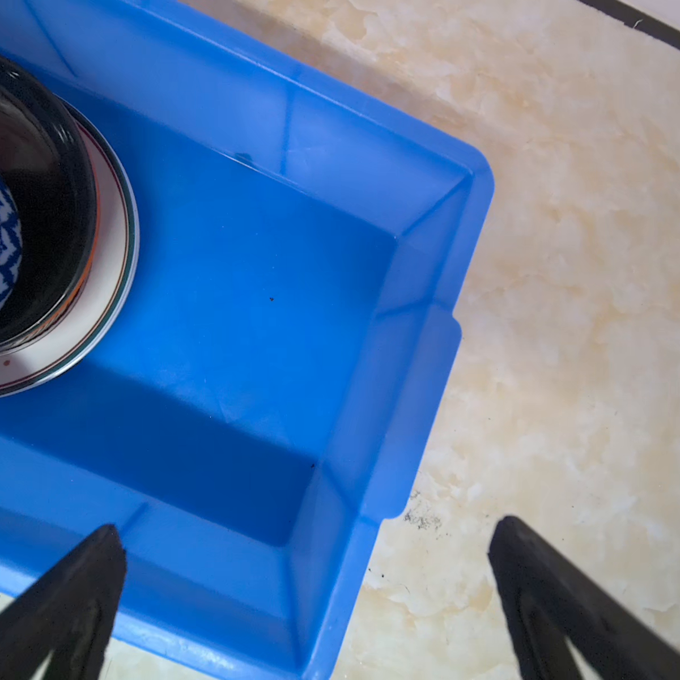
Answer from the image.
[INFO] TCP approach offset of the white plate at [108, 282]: 15.3 cm.
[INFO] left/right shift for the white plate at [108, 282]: 11.6 cm left.
